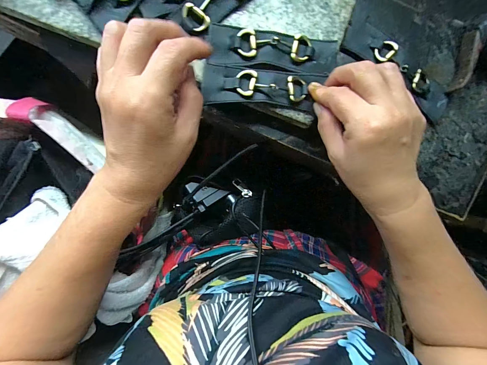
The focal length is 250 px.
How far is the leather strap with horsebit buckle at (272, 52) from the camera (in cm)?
24.2
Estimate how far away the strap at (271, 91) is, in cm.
24.4
